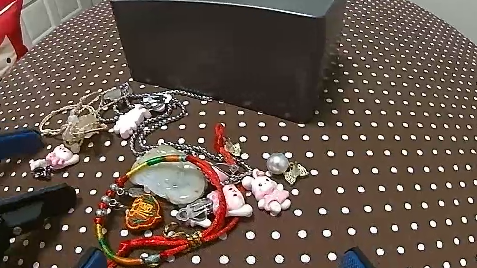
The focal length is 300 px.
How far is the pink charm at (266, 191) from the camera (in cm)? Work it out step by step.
True span ≈ 2.4 cm
Opposite edges: (252, 173), (282, 210)
Apparent span = √((282 − 252)² + (210 − 173)²) = 48 px
Depth = focal length × true span ÷ apparent span = 300 × 2.4 ÷ 48 = 15.0 cm
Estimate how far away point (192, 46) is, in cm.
16.9
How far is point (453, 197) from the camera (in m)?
0.13
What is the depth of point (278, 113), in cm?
17.7
